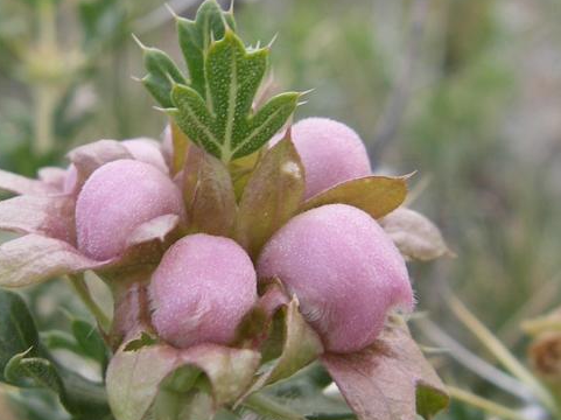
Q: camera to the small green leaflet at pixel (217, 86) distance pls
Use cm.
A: Around 13.1 cm.
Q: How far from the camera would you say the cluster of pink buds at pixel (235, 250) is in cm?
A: Around 12.9 cm.
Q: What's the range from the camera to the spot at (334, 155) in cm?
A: Around 13.8 cm.
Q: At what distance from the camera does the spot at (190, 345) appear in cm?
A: Around 12.8 cm.
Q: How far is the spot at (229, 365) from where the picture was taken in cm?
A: Around 12.5 cm.
